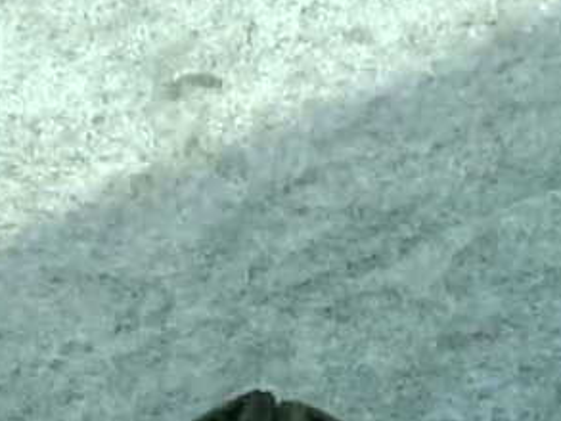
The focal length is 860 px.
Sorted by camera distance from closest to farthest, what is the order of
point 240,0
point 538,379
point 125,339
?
point 538,379
point 125,339
point 240,0

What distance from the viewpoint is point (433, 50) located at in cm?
18.5

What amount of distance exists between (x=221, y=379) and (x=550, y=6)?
10.4 centimetres

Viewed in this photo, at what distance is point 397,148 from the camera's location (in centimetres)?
17.9

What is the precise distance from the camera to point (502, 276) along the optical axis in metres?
0.17

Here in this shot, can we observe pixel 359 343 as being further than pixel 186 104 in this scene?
No

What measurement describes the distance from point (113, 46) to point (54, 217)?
0.04 meters

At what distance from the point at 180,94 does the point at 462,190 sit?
6.6 centimetres

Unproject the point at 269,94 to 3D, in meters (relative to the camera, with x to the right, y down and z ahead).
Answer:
(-0.002, -0.025, 0.190)

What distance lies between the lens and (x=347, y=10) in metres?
0.19

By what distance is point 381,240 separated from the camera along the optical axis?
0.17 meters

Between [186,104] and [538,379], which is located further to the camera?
[186,104]

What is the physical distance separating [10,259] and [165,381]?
0.04 metres

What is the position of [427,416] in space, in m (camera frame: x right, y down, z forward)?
(0.028, 0.039, 0.161)

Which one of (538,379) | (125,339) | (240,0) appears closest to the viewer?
(538,379)

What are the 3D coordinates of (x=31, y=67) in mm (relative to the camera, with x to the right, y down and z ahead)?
(-57, -33, 205)

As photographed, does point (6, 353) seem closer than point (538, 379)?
No

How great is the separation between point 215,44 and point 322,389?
0.08m

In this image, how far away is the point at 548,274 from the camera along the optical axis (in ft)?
0.54

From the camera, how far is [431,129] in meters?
0.18

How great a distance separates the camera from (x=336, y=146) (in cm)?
18.2

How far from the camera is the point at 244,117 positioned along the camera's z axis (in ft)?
0.62

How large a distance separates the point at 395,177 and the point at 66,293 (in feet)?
0.24
